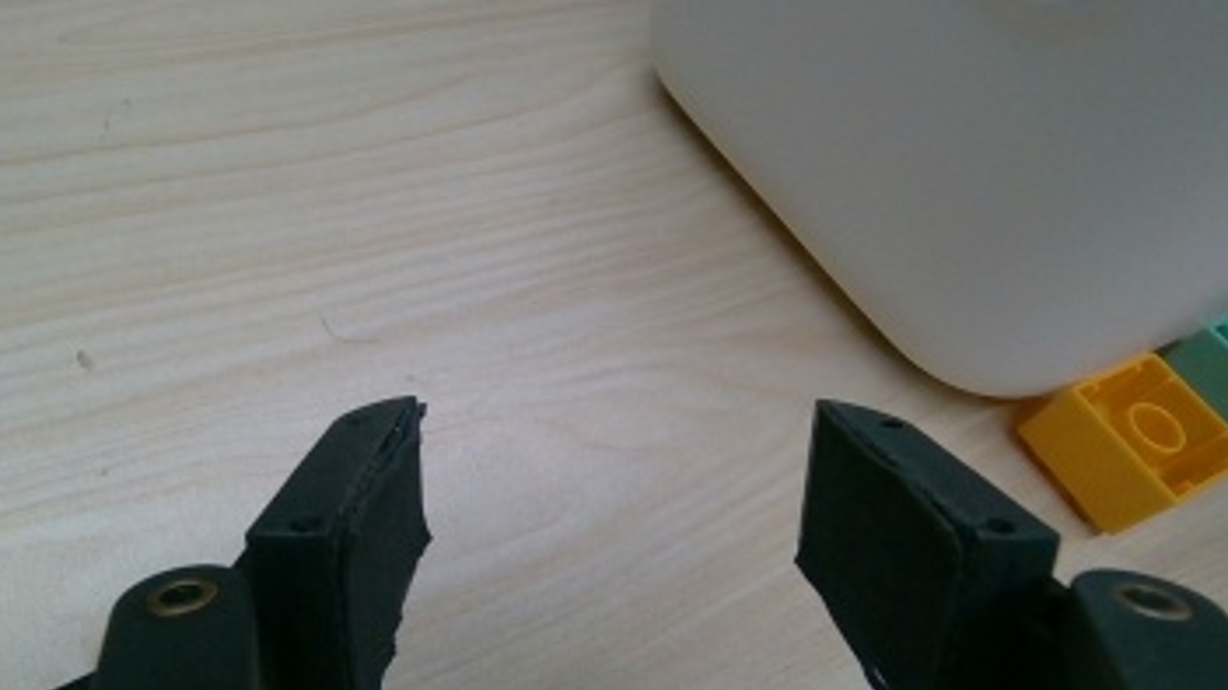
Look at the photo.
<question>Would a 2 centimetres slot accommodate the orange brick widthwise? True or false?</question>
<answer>False</answer>
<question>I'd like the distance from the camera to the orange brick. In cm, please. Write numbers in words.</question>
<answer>Seventeen centimetres</answer>
